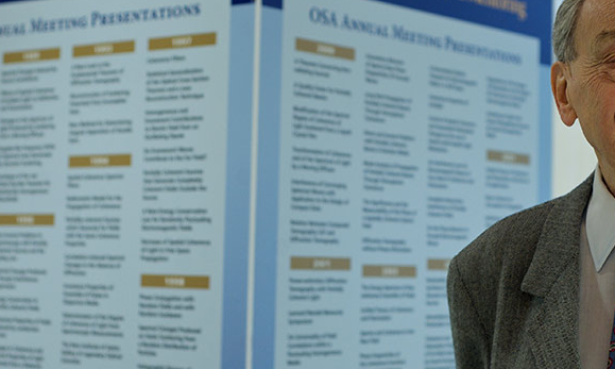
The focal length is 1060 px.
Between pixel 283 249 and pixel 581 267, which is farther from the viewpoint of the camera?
pixel 283 249

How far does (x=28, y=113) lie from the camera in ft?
11.8

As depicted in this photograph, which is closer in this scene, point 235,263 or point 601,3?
point 601,3

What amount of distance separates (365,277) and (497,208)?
69 cm

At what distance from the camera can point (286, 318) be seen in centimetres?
319

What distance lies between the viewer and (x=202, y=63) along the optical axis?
3.23m

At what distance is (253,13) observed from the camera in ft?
10.3

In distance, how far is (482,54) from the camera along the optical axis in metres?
3.80

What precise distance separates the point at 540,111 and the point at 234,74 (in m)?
1.39

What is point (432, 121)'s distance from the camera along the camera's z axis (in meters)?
3.63

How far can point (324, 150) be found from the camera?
3304 millimetres

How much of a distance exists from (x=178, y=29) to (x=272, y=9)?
31 centimetres

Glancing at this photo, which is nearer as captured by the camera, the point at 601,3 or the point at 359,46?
the point at 601,3

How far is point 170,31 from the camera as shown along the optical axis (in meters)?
3.31

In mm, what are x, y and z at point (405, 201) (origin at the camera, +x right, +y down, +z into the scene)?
(326, 57, 3538)

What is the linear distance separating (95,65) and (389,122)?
971 mm

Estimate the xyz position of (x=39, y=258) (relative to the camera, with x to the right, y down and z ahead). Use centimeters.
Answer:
(-87, 24, 353)

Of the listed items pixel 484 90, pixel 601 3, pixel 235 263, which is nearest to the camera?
pixel 601 3

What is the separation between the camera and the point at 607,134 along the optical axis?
1.69m

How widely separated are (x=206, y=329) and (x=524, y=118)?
1499 millimetres

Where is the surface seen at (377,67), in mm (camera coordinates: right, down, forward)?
(230, -384, 3475)

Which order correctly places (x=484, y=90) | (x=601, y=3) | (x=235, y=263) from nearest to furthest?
(x=601, y=3)
(x=235, y=263)
(x=484, y=90)

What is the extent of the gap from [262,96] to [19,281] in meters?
1.09
